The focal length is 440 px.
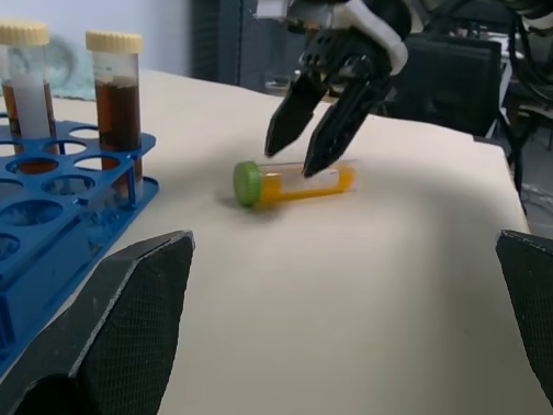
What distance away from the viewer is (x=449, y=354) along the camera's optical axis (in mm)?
217

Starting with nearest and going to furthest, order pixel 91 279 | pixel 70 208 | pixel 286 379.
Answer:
pixel 91 279
pixel 286 379
pixel 70 208

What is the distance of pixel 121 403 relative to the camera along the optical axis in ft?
0.217

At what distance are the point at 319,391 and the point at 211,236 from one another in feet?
0.471

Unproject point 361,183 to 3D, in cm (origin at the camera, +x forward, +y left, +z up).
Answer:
(40.5, -8.0, 2.2)

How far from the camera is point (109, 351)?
63 millimetres

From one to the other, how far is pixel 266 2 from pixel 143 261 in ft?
0.825

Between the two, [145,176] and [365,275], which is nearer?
[365,275]

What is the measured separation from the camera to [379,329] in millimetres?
229

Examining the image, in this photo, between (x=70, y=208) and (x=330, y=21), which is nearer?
(x=70, y=208)

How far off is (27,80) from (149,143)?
8.6 cm

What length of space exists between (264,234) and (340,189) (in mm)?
99

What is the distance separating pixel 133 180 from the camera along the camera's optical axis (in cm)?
31.1

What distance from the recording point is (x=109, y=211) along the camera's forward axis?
29.7 centimetres

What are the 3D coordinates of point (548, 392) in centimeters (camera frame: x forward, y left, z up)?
(7.7, -5.1, -3.5)

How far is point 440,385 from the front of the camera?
0.197 m

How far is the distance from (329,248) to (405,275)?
0.054 metres

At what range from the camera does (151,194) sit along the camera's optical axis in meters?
0.347

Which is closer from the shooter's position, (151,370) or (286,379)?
(151,370)

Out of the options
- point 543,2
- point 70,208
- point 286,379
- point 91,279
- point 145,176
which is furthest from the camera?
point 145,176

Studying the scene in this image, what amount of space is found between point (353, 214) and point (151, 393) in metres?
0.286

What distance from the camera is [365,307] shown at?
245 mm

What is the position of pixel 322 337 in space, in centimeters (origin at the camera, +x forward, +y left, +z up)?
(22.1, -2.3, -6.7)
